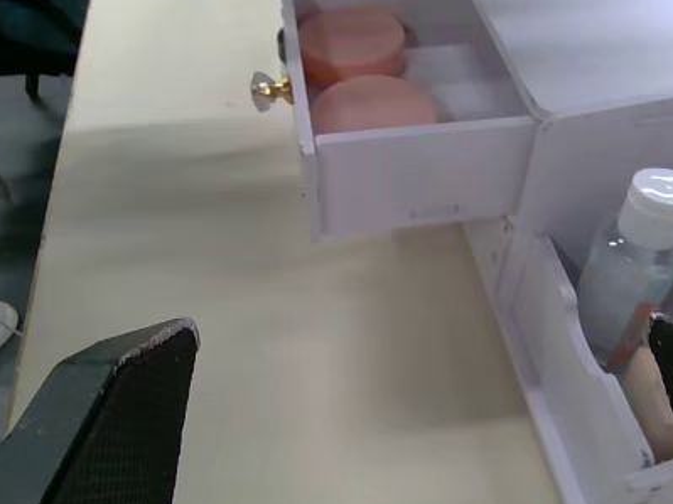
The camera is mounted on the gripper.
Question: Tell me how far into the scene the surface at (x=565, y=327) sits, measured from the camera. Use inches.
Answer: approx. 9.8 in

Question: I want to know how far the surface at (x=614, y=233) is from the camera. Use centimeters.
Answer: approx. 23.4 cm

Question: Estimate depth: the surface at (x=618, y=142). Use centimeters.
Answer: approx. 24.2 cm

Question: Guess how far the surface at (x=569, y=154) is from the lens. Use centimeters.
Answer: approx. 24.3 cm

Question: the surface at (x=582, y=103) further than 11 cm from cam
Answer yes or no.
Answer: yes

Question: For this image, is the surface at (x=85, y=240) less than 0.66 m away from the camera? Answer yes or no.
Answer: yes

